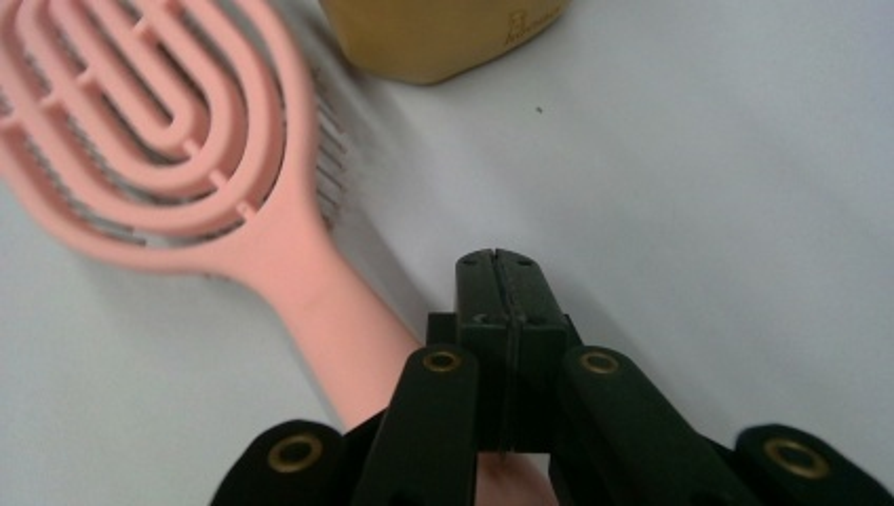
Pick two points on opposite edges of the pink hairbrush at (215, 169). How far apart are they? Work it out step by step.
Physical span: about 6.3 cm
Edge pixels: (152, 268), (295, 47)
Span in the image = sqrt((295 - 152)^2 + (268 - 47)^2) = 263 px
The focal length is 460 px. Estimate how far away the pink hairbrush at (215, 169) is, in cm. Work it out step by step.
Depth = focal length * physical span / span in the image = 460 * 6.3 / 263 = 11.0 cm
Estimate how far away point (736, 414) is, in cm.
11.1
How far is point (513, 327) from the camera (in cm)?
7.2
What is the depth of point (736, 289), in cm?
12.0
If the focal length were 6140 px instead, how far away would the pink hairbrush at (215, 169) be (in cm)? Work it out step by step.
Depth = focal length * physical span / span in the image = 6140 * 6.3 / 263 = 147.1 cm
